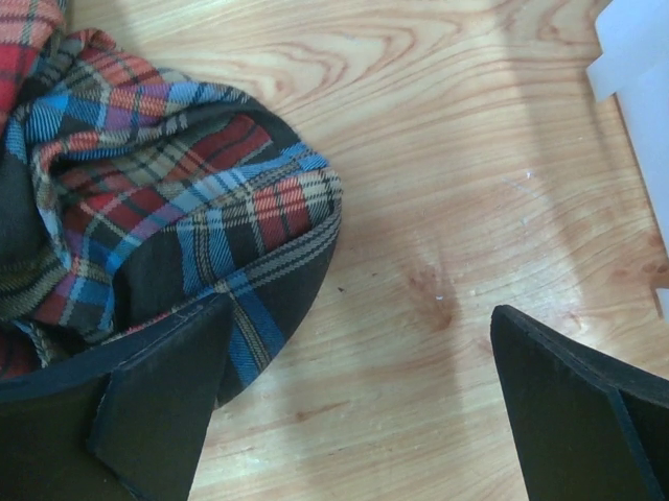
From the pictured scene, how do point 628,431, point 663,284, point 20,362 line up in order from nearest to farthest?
point 628,431
point 20,362
point 663,284

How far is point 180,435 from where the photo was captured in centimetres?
11.2

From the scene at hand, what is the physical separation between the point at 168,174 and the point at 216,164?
0.016 meters

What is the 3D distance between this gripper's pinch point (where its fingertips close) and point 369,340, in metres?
0.028

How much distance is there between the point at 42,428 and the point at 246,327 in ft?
0.313

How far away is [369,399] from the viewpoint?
6.73 inches

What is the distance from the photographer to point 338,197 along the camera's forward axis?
0.492 feet

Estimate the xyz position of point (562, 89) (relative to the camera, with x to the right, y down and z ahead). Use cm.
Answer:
(9.0, -6.4, 17.2)

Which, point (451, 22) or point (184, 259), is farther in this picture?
point (451, 22)

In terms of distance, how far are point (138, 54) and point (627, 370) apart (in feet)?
0.638

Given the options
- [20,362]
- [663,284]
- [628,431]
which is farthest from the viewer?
[663,284]

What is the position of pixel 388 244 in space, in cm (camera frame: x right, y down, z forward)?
(2.1, -0.2, 17.3)

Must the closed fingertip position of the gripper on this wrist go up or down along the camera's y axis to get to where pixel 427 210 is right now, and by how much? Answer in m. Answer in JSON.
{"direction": "up", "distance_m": 0.036}

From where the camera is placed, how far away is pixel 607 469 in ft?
0.245

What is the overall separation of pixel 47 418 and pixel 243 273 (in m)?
0.090

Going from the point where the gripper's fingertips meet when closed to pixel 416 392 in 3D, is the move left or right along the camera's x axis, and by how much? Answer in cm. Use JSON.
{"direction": "right", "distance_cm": 2.2}

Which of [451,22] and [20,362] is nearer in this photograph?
[20,362]

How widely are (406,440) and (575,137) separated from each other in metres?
0.135

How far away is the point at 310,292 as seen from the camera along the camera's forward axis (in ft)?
0.528

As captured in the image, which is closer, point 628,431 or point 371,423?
point 628,431

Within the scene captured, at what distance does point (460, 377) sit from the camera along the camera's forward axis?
0.556 ft

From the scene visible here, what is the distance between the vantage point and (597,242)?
0.169 meters

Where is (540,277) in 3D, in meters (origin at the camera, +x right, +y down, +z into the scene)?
(0.080, 0.010, 0.169)

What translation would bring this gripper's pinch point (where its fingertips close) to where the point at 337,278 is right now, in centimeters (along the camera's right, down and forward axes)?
(-0.8, -0.9, 2.5)

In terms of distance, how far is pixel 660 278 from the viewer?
0.167m

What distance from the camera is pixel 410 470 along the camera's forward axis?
0.169 metres
